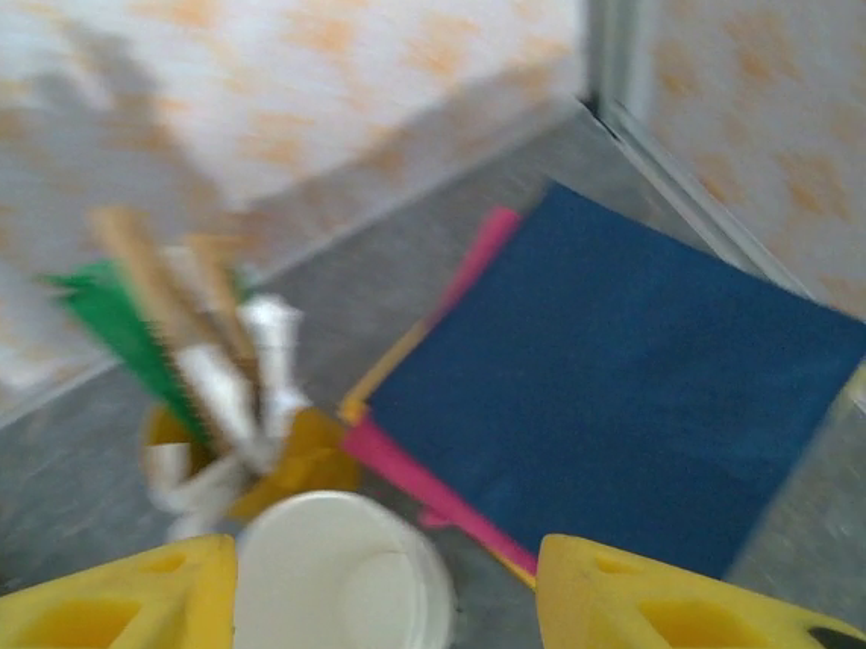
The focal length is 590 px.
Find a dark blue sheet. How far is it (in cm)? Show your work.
Location: (621, 391)
Edges: (469, 291), (776, 489)
Size in the image = sqrt((776 - 469)^2 + (489 - 291)^2) = 365 px
Actual size ≈ 20.0 cm
Distance = focal length * actual size / size in the image = 590 * 20.0 / 365 = 32.3 cm
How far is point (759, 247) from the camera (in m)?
0.458
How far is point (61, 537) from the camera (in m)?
0.474
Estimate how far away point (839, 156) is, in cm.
35.0
